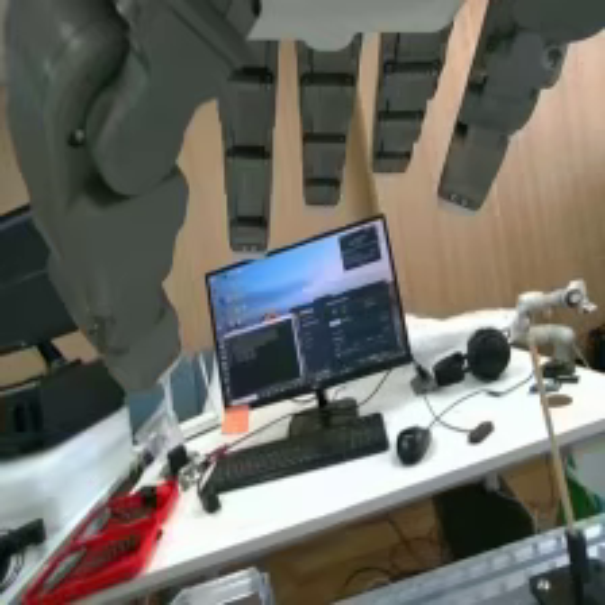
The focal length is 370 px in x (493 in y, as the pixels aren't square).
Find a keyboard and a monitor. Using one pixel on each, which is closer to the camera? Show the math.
Keyboard: at (360, 438), depth: about 85.0 cm
Monitor: at (317, 314), depth: about 103.7 cm
Depths: 85.0 < 103.7
Answer: keyboard
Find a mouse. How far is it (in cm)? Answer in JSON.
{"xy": [411, 444], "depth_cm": 73.2}
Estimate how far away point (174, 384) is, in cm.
234.8
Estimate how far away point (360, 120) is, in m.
2.712
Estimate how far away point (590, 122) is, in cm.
269.0
